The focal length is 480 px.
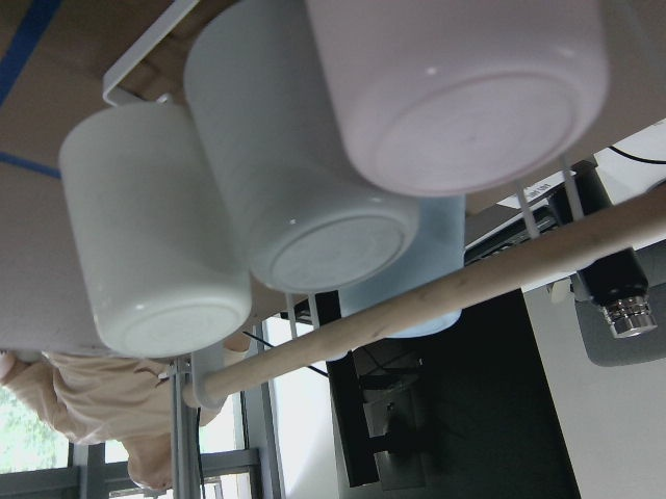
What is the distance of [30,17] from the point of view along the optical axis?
0.229 meters

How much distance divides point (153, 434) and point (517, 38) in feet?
5.148

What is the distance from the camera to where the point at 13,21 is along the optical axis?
0.230 metres

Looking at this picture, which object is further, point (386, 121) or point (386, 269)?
point (386, 269)

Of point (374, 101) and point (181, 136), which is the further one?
point (181, 136)

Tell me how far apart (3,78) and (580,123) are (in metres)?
0.286

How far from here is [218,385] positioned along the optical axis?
233 millimetres

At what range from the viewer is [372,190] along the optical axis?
0.432 feet

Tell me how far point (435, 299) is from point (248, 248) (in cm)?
6.9

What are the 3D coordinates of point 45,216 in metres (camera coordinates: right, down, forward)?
(-0.227, -0.024, 0.377)

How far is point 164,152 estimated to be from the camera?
0.582 ft

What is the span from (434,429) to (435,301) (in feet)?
1.572

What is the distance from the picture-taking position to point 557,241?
14.9 cm

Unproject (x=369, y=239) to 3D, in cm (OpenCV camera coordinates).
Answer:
(1.1, -0.3, 14.8)

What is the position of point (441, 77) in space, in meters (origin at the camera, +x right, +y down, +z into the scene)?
(0.020, -0.032, 0.090)

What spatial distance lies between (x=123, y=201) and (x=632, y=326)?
0.587m

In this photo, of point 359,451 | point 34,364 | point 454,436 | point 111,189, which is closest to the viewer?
point 111,189

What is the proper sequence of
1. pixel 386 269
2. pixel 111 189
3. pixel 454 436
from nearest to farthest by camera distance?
pixel 111 189 → pixel 386 269 → pixel 454 436

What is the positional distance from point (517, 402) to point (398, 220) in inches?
16.22

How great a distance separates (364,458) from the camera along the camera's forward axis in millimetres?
631

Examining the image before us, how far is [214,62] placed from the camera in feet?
0.508

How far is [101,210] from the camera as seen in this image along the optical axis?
0.172 metres

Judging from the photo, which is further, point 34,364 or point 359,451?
point 34,364
